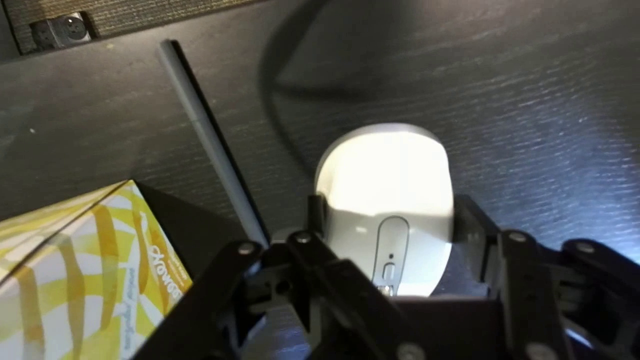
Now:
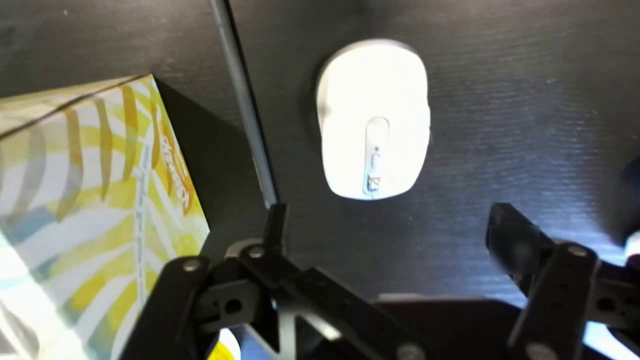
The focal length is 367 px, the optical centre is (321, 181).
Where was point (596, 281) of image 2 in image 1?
on the gripper
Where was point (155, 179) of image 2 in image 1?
[145, 303]
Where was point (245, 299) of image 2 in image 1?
on the gripper
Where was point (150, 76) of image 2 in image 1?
[130, 182]
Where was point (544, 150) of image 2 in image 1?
[587, 195]
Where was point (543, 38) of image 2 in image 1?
[567, 76]
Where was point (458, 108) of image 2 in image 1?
[478, 164]
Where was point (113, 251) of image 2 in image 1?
out of view
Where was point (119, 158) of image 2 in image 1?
[94, 304]
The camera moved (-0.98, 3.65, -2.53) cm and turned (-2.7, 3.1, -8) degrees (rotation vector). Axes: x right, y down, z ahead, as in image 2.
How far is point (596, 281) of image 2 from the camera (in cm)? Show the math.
Same point in image 1: it moves with the camera, so can't triangulate
Depth ~ 10.0 cm
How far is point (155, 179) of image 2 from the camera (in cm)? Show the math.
Same point in image 1: (145, 303)
Lens distortion: small
With the camera's turn undone = (145, 303) rotated by (2.7, -3.1, 8) degrees = (108, 260)
Disparity in y = 260 - 179 = 81 px
Pixels from centre = 260 - 181 = 79 px
Depth = (focal length * move down - pixels from centre * move ahead) / disparity = (367 * 3.65 - 79 * (-2.53)) / 81 = (1339.55 - (-199.87)) / 81 = 1539.42 / 81 = 19.0 cm
